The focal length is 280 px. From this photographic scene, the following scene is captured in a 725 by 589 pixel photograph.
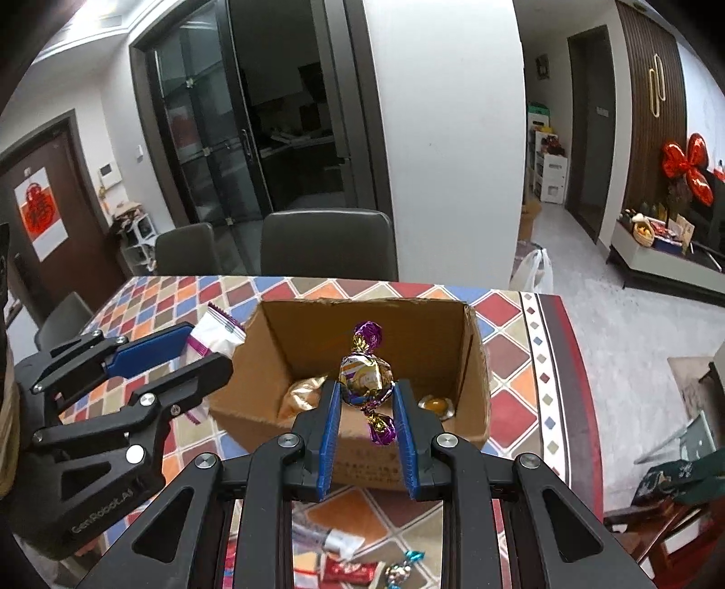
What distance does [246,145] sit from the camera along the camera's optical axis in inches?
47.64

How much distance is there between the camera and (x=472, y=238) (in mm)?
1219

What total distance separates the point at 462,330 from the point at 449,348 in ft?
0.102

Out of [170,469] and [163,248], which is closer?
[170,469]

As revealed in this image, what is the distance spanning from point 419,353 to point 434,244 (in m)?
1.087

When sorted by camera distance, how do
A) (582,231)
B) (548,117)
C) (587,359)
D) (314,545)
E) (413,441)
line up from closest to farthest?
(413,441) < (314,545) < (587,359) < (582,231) < (548,117)

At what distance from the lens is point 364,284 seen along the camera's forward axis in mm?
554

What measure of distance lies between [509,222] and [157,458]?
135.3 cm

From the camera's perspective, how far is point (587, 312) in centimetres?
132.1

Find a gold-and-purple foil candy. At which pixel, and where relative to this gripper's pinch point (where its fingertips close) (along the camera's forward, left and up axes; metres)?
(365, 372), offset (-0.014, 0.002, 0.011)

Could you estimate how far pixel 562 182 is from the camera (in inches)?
93.39

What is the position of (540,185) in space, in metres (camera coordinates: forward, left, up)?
(2.574, -2.031, 1.483)

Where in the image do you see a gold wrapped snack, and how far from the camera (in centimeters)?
[301, 394], 31.8 centimeters

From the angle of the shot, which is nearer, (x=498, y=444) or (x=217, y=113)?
(x=498, y=444)

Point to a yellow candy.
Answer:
(435, 403)

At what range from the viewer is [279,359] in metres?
0.342

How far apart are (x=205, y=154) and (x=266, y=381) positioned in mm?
1686

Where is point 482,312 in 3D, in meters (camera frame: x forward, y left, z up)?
(0.453, -0.198, 0.000)

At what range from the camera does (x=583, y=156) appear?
1958 millimetres

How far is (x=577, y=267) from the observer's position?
65.19 inches
